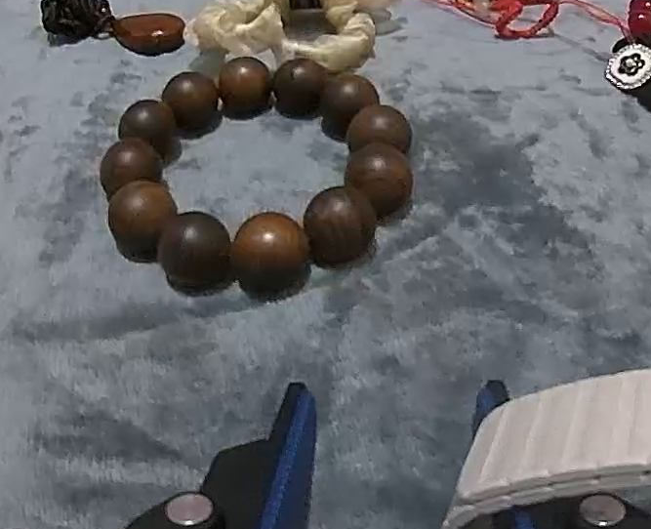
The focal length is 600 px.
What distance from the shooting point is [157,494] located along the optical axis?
117mm

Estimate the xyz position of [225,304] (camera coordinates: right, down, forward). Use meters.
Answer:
(-0.025, 0.010, 0.149)

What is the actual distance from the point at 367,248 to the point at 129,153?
7.3cm

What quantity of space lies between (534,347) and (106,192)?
125 mm

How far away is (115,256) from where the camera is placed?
0.158 meters

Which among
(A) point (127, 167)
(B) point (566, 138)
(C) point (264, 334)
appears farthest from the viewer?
(B) point (566, 138)

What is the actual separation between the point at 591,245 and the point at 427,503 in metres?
0.091

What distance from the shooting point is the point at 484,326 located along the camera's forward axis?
14.5cm

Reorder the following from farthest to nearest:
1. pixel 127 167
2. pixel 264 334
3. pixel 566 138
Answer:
pixel 566 138
pixel 127 167
pixel 264 334

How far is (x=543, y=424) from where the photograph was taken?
3.18 inches

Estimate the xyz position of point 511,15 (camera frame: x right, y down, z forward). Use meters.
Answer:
(0.078, -0.107, 0.233)

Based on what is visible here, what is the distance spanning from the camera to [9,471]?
11.7cm

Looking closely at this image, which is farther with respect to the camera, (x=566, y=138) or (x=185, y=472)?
(x=566, y=138)

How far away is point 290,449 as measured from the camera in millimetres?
97

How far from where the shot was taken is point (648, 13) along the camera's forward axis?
0.832ft

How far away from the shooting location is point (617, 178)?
0.590 ft

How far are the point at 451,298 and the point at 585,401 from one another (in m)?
0.071

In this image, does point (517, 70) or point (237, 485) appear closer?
point (237, 485)

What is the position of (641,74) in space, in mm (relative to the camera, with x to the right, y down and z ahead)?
(126, -77, 210)

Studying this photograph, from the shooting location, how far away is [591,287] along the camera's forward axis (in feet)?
0.499

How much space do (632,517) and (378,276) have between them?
0.095 meters

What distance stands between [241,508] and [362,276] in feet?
0.272

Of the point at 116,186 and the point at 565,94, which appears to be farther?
the point at 565,94
